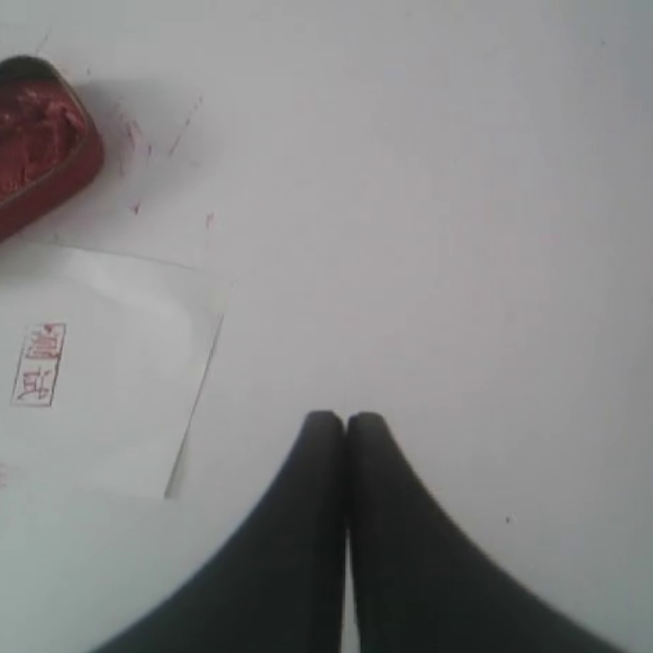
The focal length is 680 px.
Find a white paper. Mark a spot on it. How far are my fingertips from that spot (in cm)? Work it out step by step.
Where the fingertips would meet: at (345, 499), depth ≈ 12.0 cm
White paper: at (61, 362), depth ≈ 31.9 cm
Ahead = object depth - fingertip depth = 31.9 - 12.0 = 19.9 cm
Right of the fingertips ≈ -12.9 cm
Down from the fingertips ≈ -0.8 cm
Distance = √(ahead² + right² + down²) = √(19.9² + (-12.9)² + (-0.8)²) = 23.7 cm
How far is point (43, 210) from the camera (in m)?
0.348
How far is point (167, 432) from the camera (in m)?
0.301
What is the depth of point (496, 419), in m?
0.286
